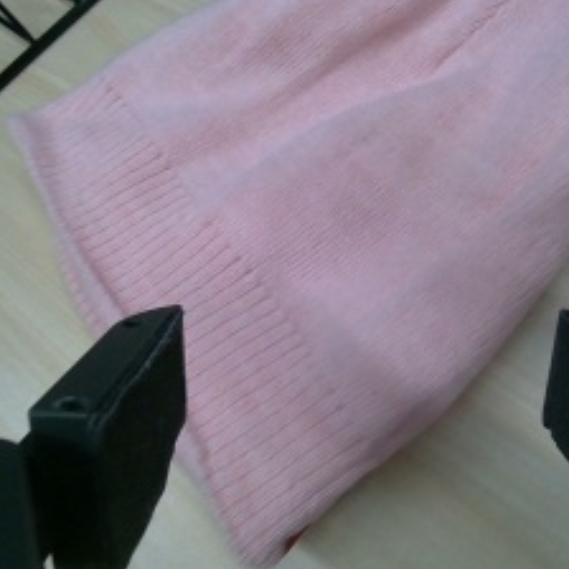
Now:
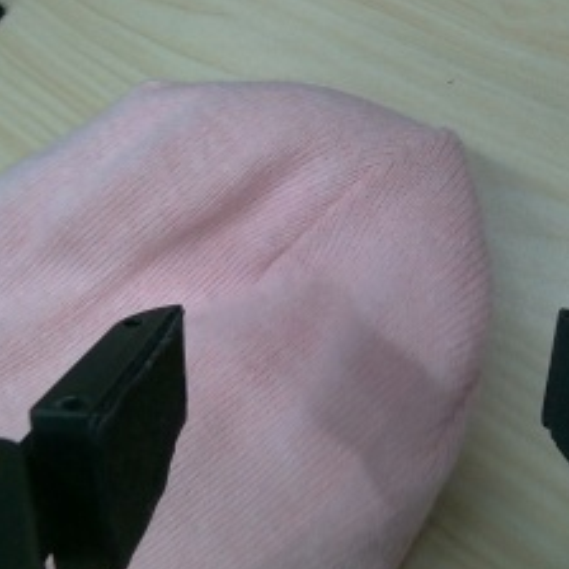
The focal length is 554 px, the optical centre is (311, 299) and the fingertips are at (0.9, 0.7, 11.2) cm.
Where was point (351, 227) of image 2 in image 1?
[517, 21]
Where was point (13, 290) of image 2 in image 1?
[218, 87]
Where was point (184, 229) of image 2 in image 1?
[378, 28]
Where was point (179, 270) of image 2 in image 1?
[362, 72]
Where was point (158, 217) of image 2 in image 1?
[361, 14]
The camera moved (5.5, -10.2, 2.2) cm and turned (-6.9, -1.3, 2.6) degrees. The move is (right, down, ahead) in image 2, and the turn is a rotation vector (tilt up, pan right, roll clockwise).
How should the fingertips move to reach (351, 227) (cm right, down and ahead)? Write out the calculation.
Match in image 1: (517, 21)
Lens distortion: small
Without the rotation = (517, 21) rotated by (6.9, 1.3, -2.6) degrees = (532, -82)
Parallax in y = -82 - 227 = -309 px
Pixels from centre = -82 - 299 = -381 px
Depth = (focal length × move down - pixels from centre × move ahead) / parallax = (554 × (-10.2) - (-381) × 2.2) / (-309) = (-5650.8 - (-838.2)) / (-309) = -4812.6 / (-309) = 15.6 cm
Right of the camera = (x - centre x) × depth / focal length = (351 - 311) × 15.6 / 554 = 1.1 cm
Down from the camera = (y - centre y) × depth / focal length = (227 - 299) × 15.6 / 554 = -2.0 cm
Offset = (right, down, depth) - fingertips = (1.1, -2.0, 15.6) - (0.9, 0.7, 11.2) = (0.2, -2.7, 4.4) cm
If I closed now, would that point be between the fingertips? no
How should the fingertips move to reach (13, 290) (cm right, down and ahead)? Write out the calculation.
Match in image 1: (218, 87)
Lens distortion: small
Without the rotation = (218, 87) rotated by (6.9, 1.3, -2.6) degrees = (215, 12)
Parallax in y = 12 - 290 = -278 px
Pixels from centre = 12 - 299 = -287 px
Depth = (focal length × move down - pixels from centre × move ahead) / parallax = (554 × (-10.2) - (-287) × 2.2) / (-278) = (-5650.8 - (-631.4)) / (-278) = -5019.4 / (-278) = 18.1 cm
Right of the camera = (x - centre x) × depth / focal length = (13 - 311) × 18.1 / 554 = -9.7 cm
Down from the camera = (y - centre y) × depth / focal length = (290 - 299) × 18.1 / 554 = -0.3 cm
Offset = (right, down, depth) - fingertips = (-9.7, -0.3, 18.1) - (0.9, 0.7, 11.2) = (-10.6, -1.0, 6.9) cm
If I closed now, would that point be between the fingertips? no
